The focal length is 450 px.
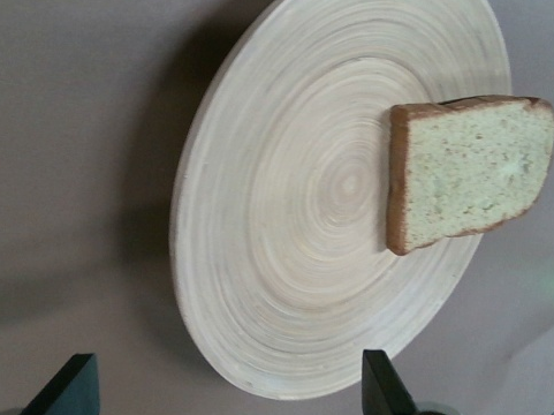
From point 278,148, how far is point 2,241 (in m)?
0.153

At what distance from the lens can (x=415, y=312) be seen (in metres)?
0.392

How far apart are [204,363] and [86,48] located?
219 millimetres

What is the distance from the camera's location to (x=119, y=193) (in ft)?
0.760

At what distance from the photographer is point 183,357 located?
300 millimetres

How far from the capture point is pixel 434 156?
1.069ft

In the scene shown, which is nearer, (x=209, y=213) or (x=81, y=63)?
(x=81, y=63)

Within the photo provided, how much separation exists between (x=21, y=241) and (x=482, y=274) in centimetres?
49.4

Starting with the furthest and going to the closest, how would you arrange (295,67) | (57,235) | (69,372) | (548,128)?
(548,128)
(295,67)
(57,235)
(69,372)

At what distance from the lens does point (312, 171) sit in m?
0.295

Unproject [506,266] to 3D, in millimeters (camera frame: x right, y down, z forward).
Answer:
(288, 74, 571)

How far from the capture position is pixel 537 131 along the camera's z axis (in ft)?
1.147

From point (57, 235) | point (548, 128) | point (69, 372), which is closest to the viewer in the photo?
point (69, 372)

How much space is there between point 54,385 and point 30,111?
124 millimetres

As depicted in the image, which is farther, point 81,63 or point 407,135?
point 407,135

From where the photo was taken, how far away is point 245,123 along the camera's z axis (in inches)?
9.17

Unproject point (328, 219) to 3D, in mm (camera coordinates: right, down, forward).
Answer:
(37, 8, 320)

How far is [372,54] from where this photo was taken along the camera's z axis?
28.2 centimetres

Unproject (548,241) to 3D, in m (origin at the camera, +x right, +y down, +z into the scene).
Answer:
(0.379, 0.047, 0.635)

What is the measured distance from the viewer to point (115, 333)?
26.0 centimetres

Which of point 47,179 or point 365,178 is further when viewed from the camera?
point 365,178

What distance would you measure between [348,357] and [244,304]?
0.401 feet
